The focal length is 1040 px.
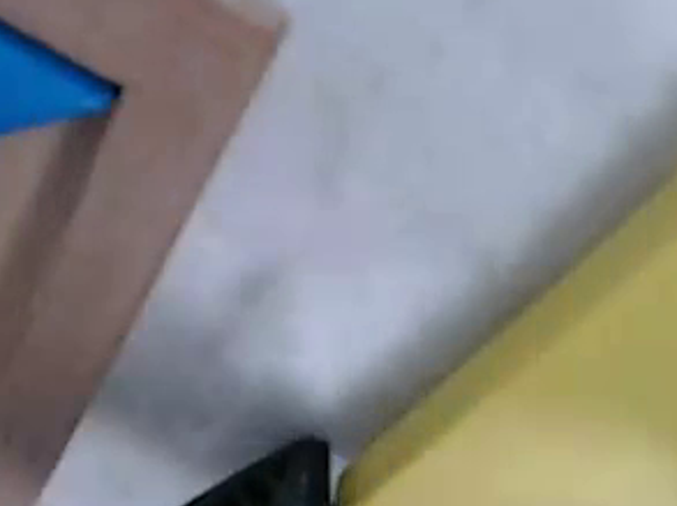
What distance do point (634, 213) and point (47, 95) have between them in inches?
2.28

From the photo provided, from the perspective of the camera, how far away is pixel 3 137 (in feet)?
0.342

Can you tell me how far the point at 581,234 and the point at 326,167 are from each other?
0.089ft

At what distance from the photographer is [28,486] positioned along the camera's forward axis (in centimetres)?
12.0

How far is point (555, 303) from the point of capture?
109 mm

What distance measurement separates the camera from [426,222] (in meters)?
0.107

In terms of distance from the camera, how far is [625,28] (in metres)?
0.096

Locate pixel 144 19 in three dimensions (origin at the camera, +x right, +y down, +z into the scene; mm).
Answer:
(-17, -20, 93)

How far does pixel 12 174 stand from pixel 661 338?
0.068 metres

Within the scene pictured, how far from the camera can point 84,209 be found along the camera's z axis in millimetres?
102

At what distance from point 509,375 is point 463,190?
2.1 cm

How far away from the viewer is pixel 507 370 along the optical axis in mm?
111

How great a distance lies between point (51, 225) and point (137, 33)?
0.023 metres

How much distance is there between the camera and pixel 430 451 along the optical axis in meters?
0.115

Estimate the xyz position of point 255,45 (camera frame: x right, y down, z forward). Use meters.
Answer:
(-0.007, -0.018, 0.094)

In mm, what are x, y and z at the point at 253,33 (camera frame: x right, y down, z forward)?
(-7, -19, 94)

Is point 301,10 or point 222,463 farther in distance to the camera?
point 222,463

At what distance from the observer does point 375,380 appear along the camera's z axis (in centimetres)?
11.8

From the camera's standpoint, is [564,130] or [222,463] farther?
[222,463]
